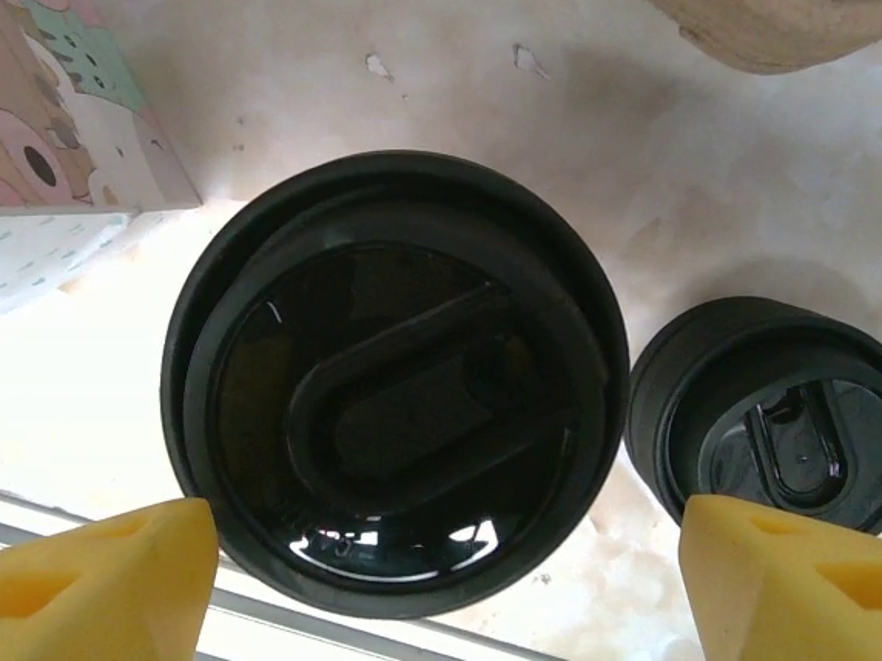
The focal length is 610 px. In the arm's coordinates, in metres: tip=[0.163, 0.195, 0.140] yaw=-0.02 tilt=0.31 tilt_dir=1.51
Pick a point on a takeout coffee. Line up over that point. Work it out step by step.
Takeout coffee: pixel (395, 384)
Going straight down, the gripper lands at: (448, 499)
Offset right in the picture ≈ -0.009 m
Offset up in the picture ≈ 0.020 m
Picture right, in the arm's axes = (cos(yaw), sin(yaw)) = (cos(-0.02), sin(-0.02)) = (1.000, -0.020)
Picture up, in the arm's axes = (-sin(yaw), cos(yaw)) = (0.020, 1.000)
Move = offset right × picture right + offset up × picture up = -0.009 × (1.000, -0.020) + 0.020 × (0.020, 1.000) = (-0.009, 0.020) m
Goal = tip + move = (0.163, 0.195) + (-0.009, 0.020) = (0.154, 0.215) m
Length of the move = √((-0.009)² + 0.020²) = 0.022 m
Already lined up (within 0.02 m)? 0.022 ≥ 0.02, so no
